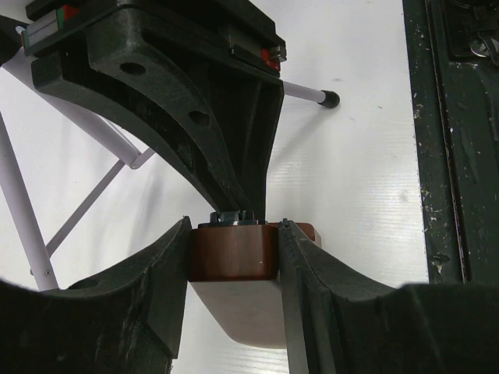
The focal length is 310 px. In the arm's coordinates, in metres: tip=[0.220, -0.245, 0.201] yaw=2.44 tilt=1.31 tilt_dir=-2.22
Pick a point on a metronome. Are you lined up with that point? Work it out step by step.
Metronome: pixel (234, 257)
Where the gripper would land if lowered vertically: (238, 229)
Gap right in the picture ~ 0.001 m
Gap up in the picture ~ -0.017 m
Picture right, in the arm's axes = (cos(yaw), sin(yaw)) = (cos(2.44), sin(2.44)) = (-0.764, 0.645)
Picture up, in the arm's axes = (-sin(yaw), cos(yaw)) = (-0.645, -0.764)
Move = gap right * picture right + gap up * picture up = 0.001 * (-0.764, 0.645) + (-0.017) * (-0.645, -0.764) = (0.010, 0.014) m
New position = tip + move = (0.220, -0.245) + (0.010, 0.014) = (0.230, -0.231) m
Length of the move = sqrt(0.010**2 + 0.014**2) = 0.017 m
Lined up (within 0.02 m)? 0.017 < 0.02, so yes
